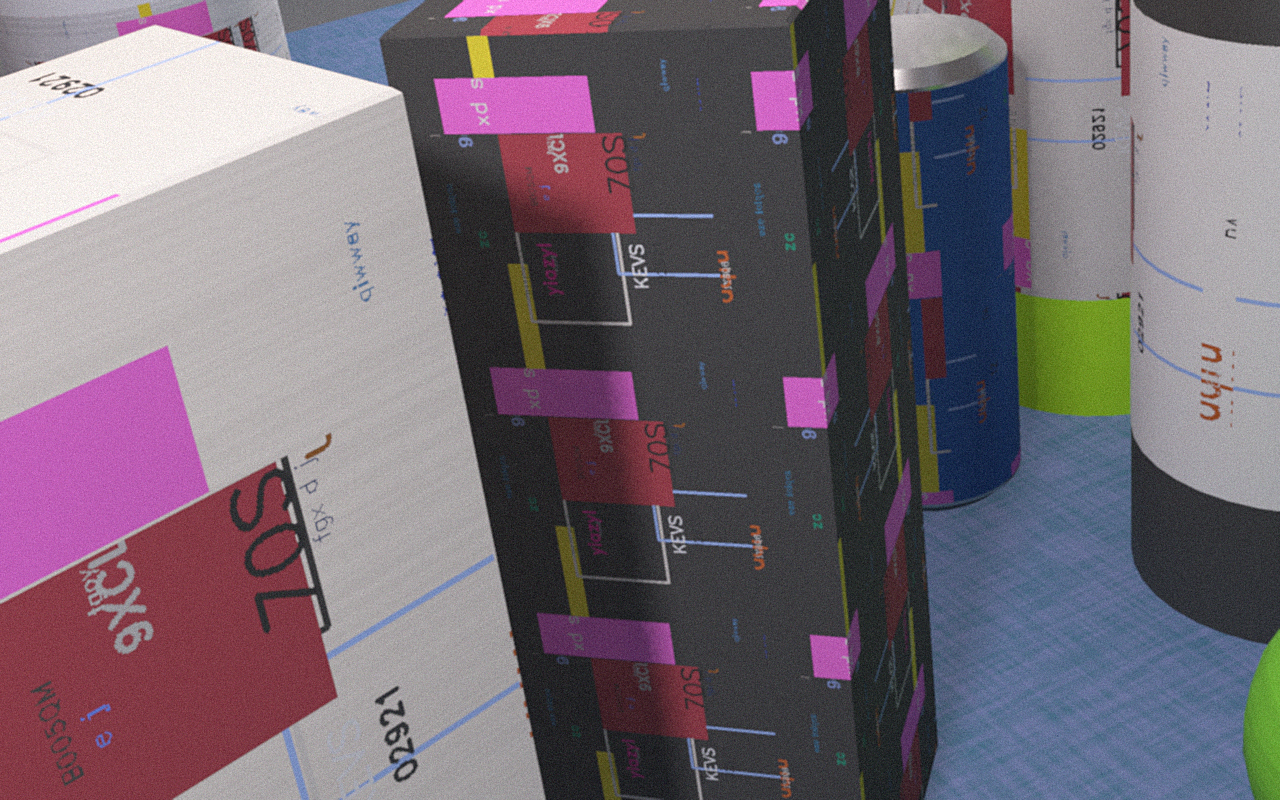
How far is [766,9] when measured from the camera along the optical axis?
0.282 meters

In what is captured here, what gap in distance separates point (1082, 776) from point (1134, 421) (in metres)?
0.098

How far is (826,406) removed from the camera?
0.309 m

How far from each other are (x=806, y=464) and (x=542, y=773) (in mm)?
100

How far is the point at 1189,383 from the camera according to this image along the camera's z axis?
433 millimetres

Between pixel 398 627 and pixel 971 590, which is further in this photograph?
pixel 971 590

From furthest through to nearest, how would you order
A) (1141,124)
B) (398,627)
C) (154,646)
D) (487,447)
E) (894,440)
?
(1141,124), (894,440), (487,447), (398,627), (154,646)

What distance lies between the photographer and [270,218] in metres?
0.217

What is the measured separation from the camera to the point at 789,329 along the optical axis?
0.302 metres

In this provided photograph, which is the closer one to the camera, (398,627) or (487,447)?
(398,627)

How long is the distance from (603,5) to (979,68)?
0.630 ft

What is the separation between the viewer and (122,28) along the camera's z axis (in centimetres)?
53.5

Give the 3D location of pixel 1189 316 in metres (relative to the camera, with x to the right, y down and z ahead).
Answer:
(0.129, -0.020, 0.425)

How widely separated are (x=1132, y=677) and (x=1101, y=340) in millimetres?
132

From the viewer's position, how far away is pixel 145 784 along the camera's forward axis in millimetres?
228

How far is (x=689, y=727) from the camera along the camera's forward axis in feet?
1.160

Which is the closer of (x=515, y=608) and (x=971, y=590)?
(x=515, y=608)

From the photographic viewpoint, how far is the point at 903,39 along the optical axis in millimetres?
480

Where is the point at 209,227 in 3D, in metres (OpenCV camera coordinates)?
(-0.050, -0.020, 0.212)

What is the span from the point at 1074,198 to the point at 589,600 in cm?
24.5

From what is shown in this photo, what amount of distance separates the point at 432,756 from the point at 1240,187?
23.5 centimetres

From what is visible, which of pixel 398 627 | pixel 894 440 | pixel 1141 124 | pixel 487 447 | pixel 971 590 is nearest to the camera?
pixel 398 627

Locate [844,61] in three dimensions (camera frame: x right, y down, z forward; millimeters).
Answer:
(35, -58, 312)
